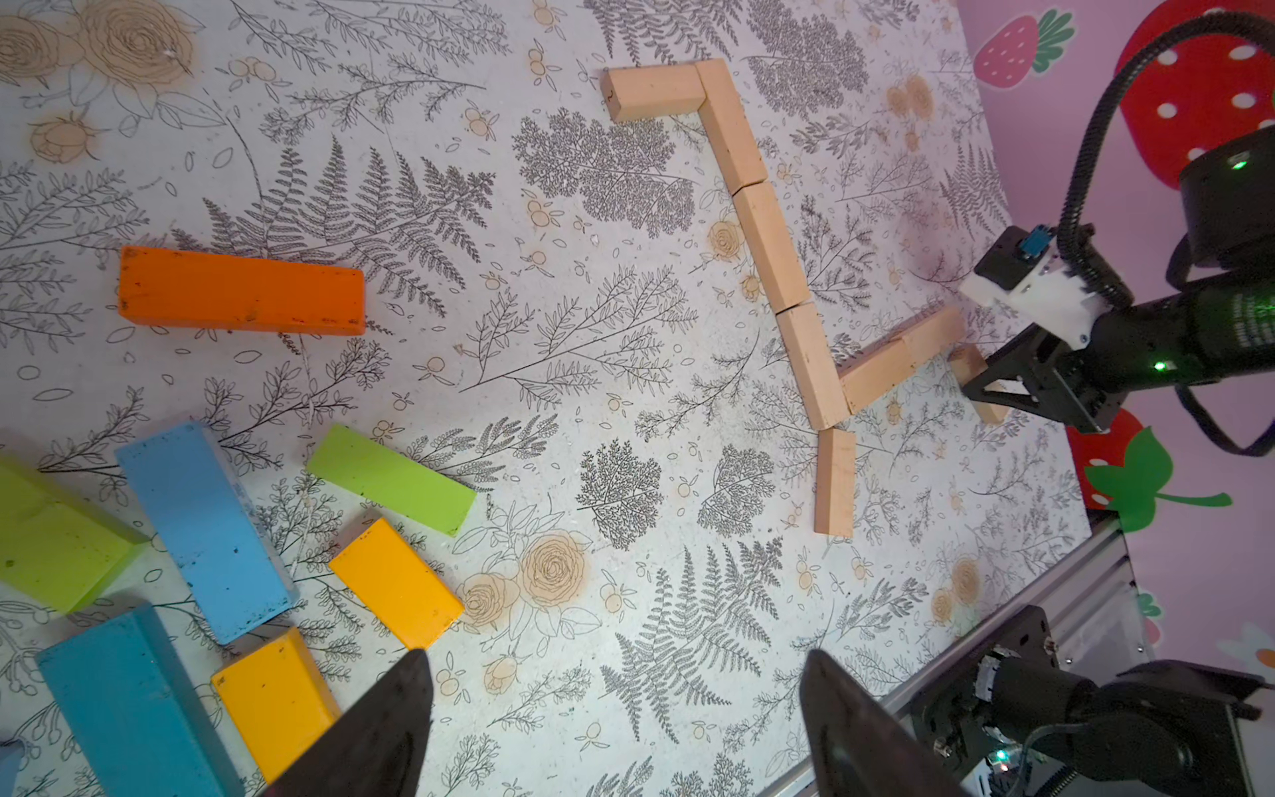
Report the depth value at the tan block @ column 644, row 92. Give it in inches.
11.8 in

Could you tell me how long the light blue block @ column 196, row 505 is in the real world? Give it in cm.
8.6 cm

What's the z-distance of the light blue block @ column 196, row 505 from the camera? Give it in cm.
18.8 cm

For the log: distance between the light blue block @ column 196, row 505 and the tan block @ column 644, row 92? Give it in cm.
32.7 cm

